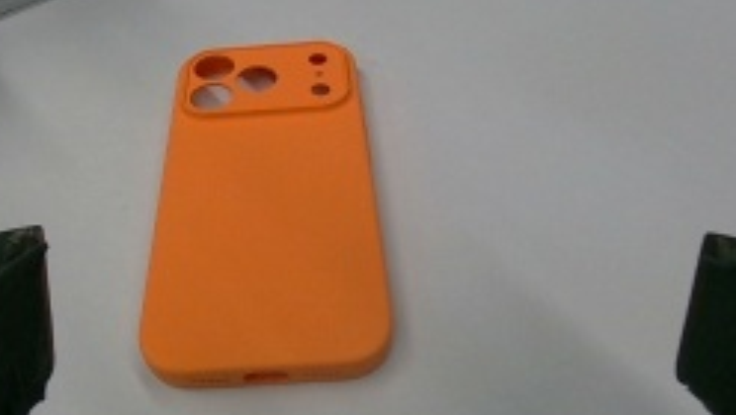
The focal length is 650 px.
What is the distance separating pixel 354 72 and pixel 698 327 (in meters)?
0.200

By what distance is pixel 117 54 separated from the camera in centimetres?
29.7

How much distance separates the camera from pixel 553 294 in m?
0.212

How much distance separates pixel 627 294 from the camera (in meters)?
0.212

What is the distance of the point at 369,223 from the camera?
215 mm

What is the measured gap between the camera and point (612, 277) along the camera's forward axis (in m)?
0.216

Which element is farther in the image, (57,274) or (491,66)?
(491,66)

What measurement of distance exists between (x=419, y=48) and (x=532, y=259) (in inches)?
4.86

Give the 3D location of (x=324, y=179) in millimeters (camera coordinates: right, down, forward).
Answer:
(-16, -10, 228)

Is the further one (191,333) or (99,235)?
(99,235)

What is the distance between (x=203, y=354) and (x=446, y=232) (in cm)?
9.3

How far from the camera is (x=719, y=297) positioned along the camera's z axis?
84 millimetres

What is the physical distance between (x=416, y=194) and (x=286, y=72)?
0.251 ft

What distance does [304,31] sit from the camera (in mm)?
309

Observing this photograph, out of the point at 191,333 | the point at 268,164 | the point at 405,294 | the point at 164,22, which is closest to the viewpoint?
the point at 191,333

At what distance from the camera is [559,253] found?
22.2cm

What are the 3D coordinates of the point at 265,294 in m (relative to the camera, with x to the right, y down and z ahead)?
(-0.032, 0.027, 0.197)

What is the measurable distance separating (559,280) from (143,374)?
0.440 feet

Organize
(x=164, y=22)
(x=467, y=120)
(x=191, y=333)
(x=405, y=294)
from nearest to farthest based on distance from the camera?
(x=191, y=333), (x=405, y=294), (x=467, y=120), (x=164, y=22)

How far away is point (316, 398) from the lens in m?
0.187

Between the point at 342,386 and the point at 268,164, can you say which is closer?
the point at 342,386

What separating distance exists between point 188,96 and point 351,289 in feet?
0.368

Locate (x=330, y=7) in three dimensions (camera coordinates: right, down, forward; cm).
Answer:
(-1.9, -10.1, 32.2)
